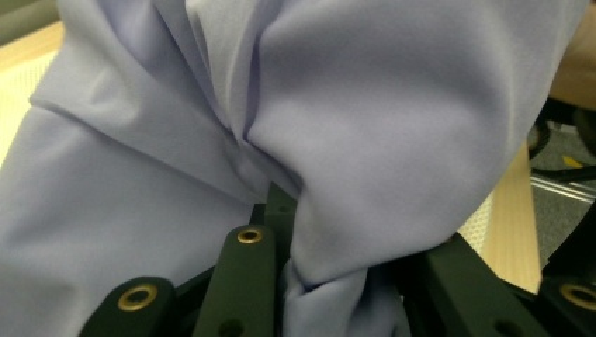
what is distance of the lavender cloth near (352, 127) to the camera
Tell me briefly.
7 cm or so.
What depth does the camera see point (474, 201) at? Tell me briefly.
About 7 cm.
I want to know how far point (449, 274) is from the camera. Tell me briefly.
The camera is 6 cm from point (449, 274).
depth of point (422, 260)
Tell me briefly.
Approximately 7 cm.
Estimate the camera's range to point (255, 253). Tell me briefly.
Estimated at 7 cm.
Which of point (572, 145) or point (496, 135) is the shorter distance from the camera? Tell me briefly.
Point (496, 135), I think.
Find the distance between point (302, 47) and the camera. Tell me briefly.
It's roughly 6 cm from the lens.
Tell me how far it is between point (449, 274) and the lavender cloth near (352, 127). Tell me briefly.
Close to 4 cm.
